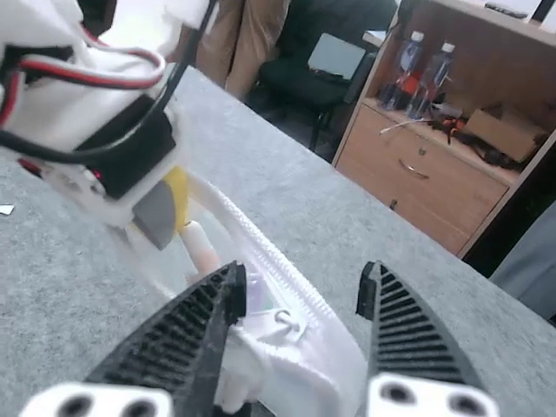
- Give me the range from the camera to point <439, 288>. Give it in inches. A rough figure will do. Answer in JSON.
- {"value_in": 16}
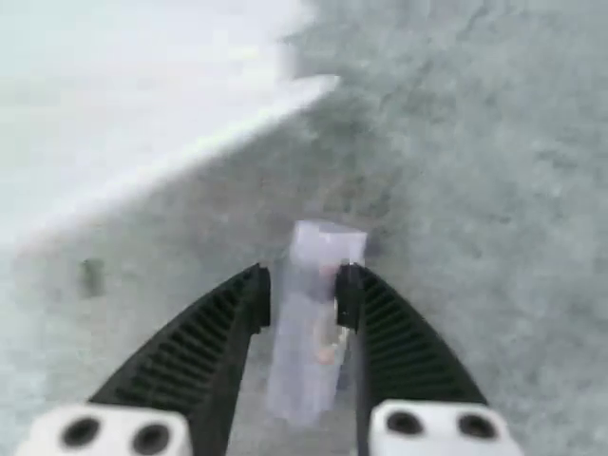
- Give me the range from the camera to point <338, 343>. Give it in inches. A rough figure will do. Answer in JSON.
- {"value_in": 5}
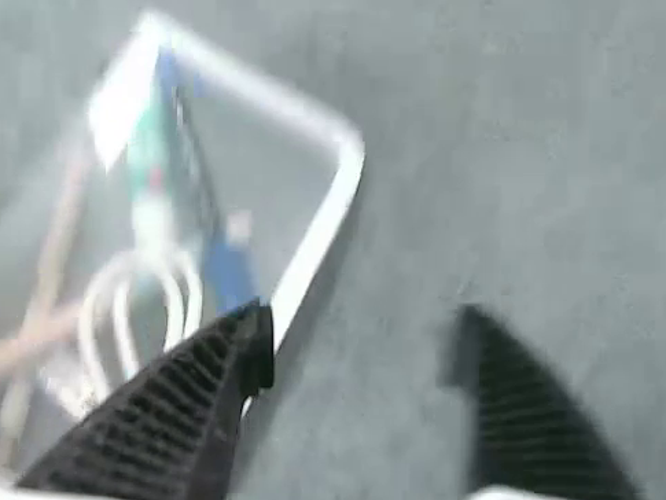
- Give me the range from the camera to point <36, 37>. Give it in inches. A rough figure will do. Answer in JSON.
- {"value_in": 10}
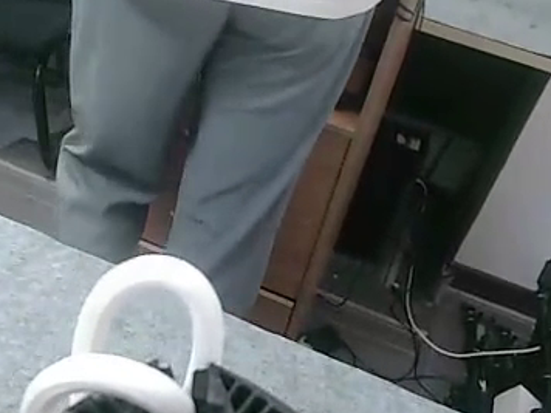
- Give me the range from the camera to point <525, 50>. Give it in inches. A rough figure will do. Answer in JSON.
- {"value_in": 48}
